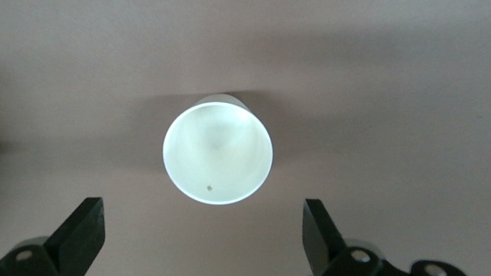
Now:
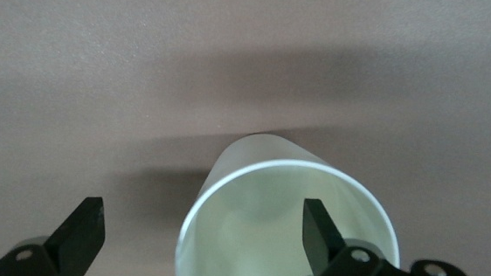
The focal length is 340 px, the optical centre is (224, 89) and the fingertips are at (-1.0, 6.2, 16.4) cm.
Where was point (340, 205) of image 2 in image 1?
[259, 146]
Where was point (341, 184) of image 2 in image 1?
[261, 131]
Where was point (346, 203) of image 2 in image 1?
[262, 145]
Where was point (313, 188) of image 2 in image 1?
[245, 130]
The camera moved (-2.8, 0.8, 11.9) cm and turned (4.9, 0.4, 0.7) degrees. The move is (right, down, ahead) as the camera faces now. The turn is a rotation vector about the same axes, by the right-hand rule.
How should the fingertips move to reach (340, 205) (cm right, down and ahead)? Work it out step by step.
Same point in image 1: (259, 146)
Lens distortion: small
With the camera's turn undone = (259, 146) rotated by (-4.9, -0.4, -0.7) degrees = (258, 176)
Shift in x = 258 - 340 = -82 px
Pixels from centre = 258 - 224 = 34 px
Depth = (focal length * move right - pixels from centre * move ahead) / shift = (340 * (-2.8) - 34 * 11.9) / (-82) = (-952 - 404.6) / (-82) = -1356.6 / (-82) = 16.5 cm
Right of the camera = (x - centre x) * depth / focal length = (340 - 224) * 16.5 / 340 = 5.6 cm
Down from the camera = (y - centre y) * depth / focal length = (205 - 89) * 16.5 / 340 = 5.6 cm
From the fingertips = (right, down, depth) - fingertips = (5.6, 5.6, 16.5) - (-1.0, 6.2, 16.4) = (6.6, -0.6, 0.1) cm
Between the fingers? no
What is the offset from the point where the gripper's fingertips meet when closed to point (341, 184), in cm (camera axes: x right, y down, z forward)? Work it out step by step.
Same point in image 1: (261, 131)
Lens distortion: small
With the camera's turn undone = (261, 131) rotated by (-4.9, -0.4, -0.7) degrees = (260, 160)
Shift in x = 260 - 341 = -81 px
Pixels from centre = 260 - 224 = 36 px
Depth = (focal length * move right - pixels from centre * move ahead) / shift = (340 * (-2.8) - 36 * 11.9) / (-81) = (-952 - 428.4) / (-81) = -1380.4 / (-81) = 17.0 cm
Right of the camera = (x - centre x) * depth / focal length = (341 - 224) * 17.0 / 340 = 5.8 cm
Down from the camera = (y - centre y) * depth / focal length = (184 - 89) * 17.0 / 340 = 4.8 cm
From the fingertips = (right, down, depth) - fingertips = (5.8, 4.8, 17.0) - (-1.0, 6.2, 16.4) = (6.8, -1.4, 0.6) cm
Between the fingers? no
